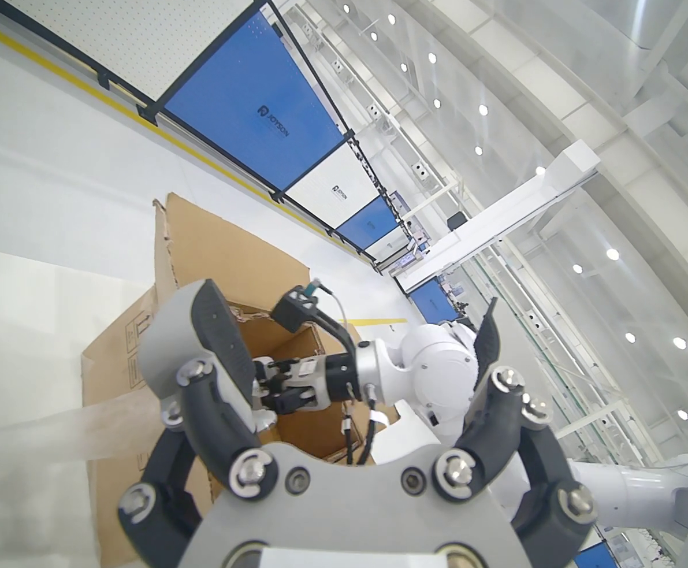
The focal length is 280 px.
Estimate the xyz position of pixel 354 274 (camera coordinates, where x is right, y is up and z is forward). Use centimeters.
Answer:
(17.5, 14.2, 426.2)

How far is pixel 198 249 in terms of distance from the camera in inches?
14.07

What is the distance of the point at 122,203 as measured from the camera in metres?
1.330

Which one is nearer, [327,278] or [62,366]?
[62,366]

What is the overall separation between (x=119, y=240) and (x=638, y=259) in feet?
23.473

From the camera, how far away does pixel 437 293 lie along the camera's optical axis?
6.285m

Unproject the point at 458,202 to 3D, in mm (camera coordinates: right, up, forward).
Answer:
(2789, 1990, 6624)

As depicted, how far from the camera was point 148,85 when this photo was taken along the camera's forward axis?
183.2 cm

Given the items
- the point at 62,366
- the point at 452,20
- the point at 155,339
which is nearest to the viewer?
the point at 155,339

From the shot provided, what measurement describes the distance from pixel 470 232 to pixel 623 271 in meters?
2.980

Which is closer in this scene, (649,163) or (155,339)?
(155,339)

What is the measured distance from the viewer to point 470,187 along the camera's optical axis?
6517 millimetres

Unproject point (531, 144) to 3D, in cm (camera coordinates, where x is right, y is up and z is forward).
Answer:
(366.2, 274.1, 514.7)

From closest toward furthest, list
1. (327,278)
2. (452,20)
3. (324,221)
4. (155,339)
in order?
(155,339), (327,278), (324,221), (452,20)

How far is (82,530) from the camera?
24.8 cm

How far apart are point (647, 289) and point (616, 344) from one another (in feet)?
5.220

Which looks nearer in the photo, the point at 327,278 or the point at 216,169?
the point at 216,169

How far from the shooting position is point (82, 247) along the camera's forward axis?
1.029m

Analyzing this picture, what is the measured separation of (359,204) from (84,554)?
400.0 cm

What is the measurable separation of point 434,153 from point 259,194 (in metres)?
5.753

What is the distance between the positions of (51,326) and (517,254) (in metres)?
7.737

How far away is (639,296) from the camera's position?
4.645 m

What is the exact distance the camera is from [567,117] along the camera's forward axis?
14.327 feet
